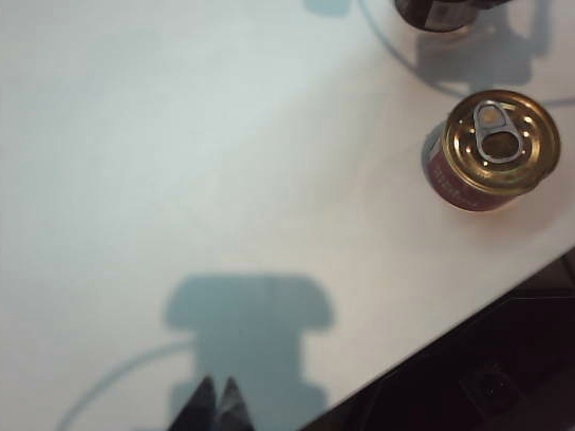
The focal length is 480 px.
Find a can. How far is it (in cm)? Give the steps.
Location: (489, 154)
Opposite edges: (452, 112), (530, 190)
Size in pixels = √((530 − 452)² + (190 − 112)²) = 110 px
Real size ≈ 5.1 cm
Distance = focal length × real size / size in pixels = 480 × 5.1 / 110 = 22.3 cm
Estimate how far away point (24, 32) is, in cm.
31.9
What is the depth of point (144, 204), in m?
0.28
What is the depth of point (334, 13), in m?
0.30
